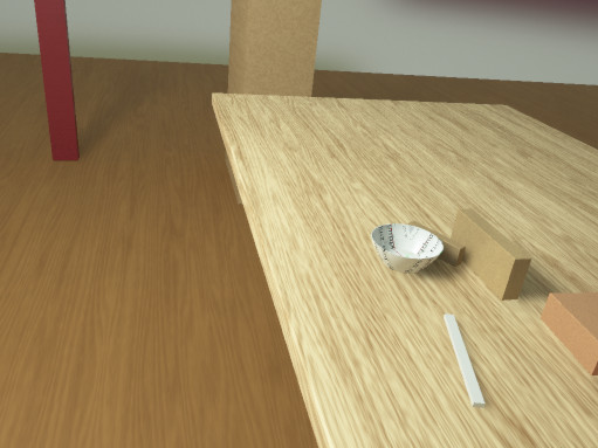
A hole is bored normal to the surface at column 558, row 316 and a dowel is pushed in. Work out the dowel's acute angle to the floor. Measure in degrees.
0 deg.
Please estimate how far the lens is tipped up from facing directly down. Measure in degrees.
63 deg.
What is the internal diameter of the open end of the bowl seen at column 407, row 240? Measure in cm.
8.4 cm.
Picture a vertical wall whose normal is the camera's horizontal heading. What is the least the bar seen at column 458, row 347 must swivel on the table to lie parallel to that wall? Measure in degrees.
87 deg.
